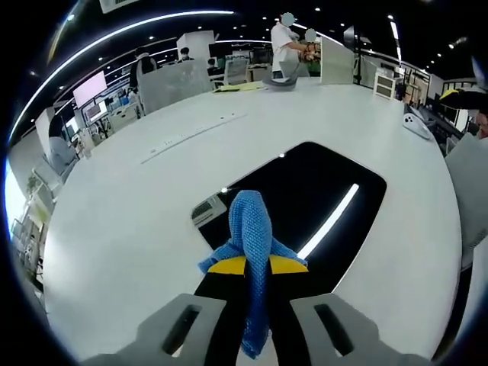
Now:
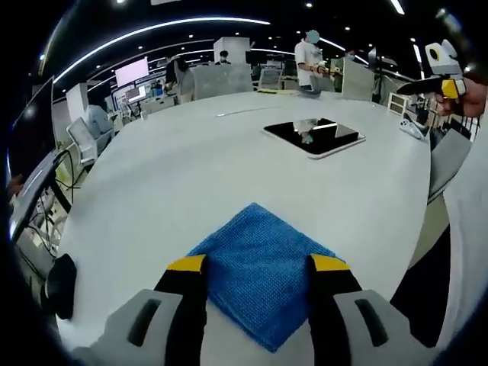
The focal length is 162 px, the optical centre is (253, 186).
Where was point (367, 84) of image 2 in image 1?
[346, 65]
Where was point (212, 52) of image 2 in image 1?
[176, 51]
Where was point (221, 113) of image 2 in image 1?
[152, 151]
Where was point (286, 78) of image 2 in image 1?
[255, 67]
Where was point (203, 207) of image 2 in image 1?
out of view
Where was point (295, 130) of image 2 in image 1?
hidden
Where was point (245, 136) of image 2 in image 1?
[162, 235]
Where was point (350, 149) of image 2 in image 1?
[370, 241]
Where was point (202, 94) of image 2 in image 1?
[152, 105]
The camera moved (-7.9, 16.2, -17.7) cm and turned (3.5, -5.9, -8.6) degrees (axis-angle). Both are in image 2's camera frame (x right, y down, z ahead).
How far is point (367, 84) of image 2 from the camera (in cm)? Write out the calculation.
In image 1: (346, 65)
Lens distortion: too large to triangulate
Depth by eye ≈ 107.7 cm
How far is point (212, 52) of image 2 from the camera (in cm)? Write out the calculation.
In image 1: (176, 51)
Lens distortion: too large to triangulate
Depth by eye ≈ 460.6 cm
